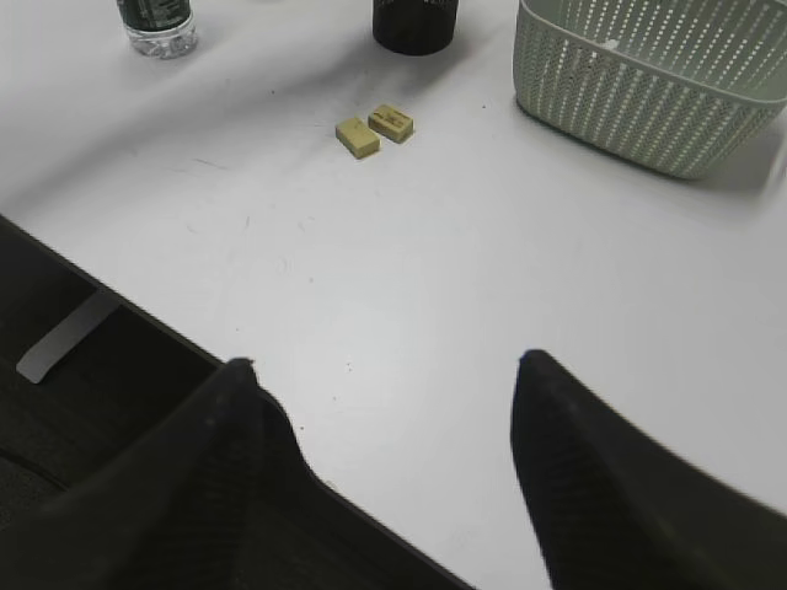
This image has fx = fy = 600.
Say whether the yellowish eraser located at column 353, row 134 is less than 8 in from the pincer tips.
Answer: No.
